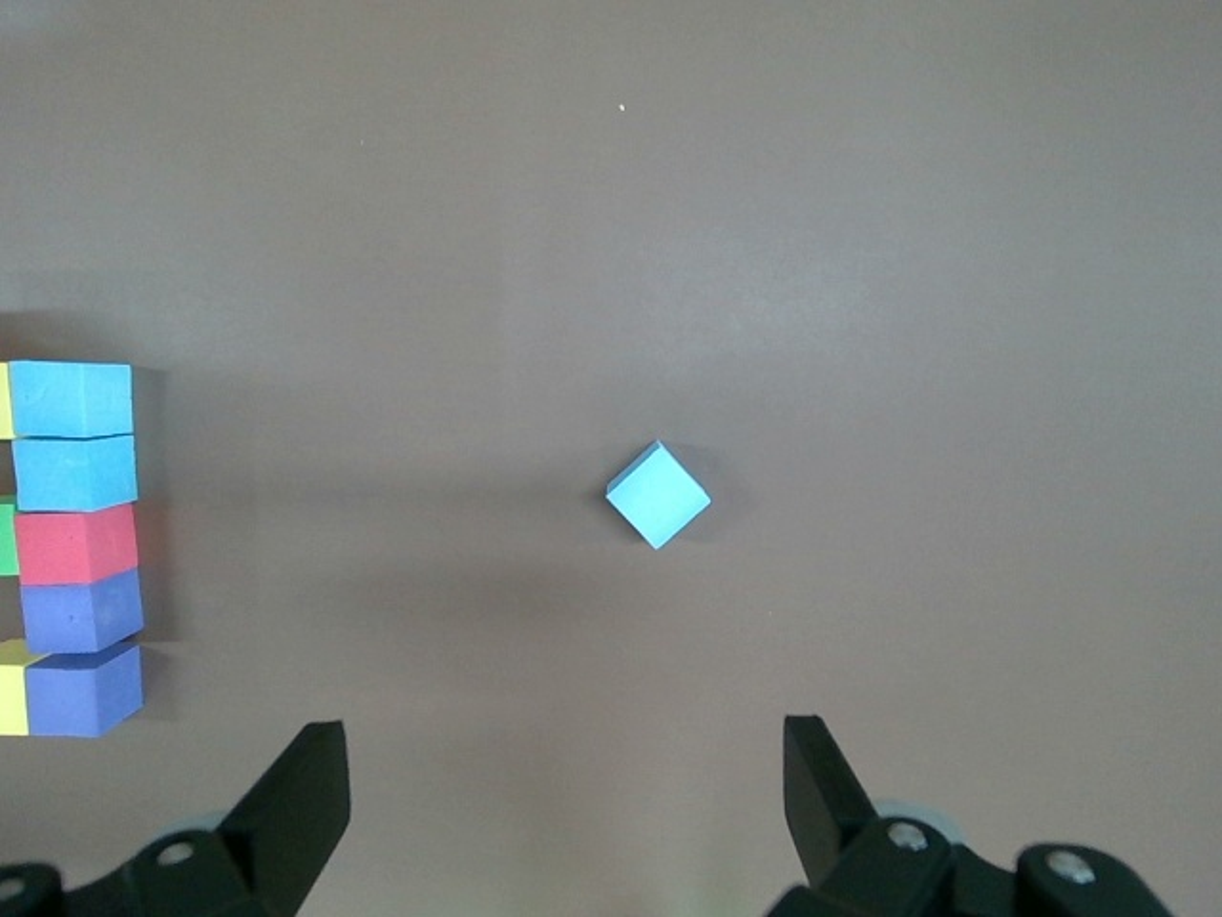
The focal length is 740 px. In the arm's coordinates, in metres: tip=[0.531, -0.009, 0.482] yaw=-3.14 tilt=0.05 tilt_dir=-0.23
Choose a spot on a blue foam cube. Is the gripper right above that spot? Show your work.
Blue foam cube: at (655, 495)
Going straight down, the gripper lands at: (622, 479)
Error right in the image ≈ 0.026 m
Error up in the image ≈ -0.013 m
Image right, in the arm's axes = (cos(yaw), sin(yaw)) = (cos(-3.14), sin(-3.14)) = (-1.000, -0.002)
Image up, in the arm's axes = (-sin(yaw), cos(yaw)) = (0.002, -1.000)
Move = error right × image right + error up × image up = 0.026 × (-1.000, -0.002) + (-0.013) × (0.002, -1.000) = (-0.026, 0.013) m
Goal = tip + move = (0.531, -0.009) + (-0.026, 0.013) = (0.505, 0.004) m
Distance to move = √((-0.026)² + 0.013²) = 0.029 m
Lined up (within 0.02 m)? 0.029 ≥ 0.02, so no
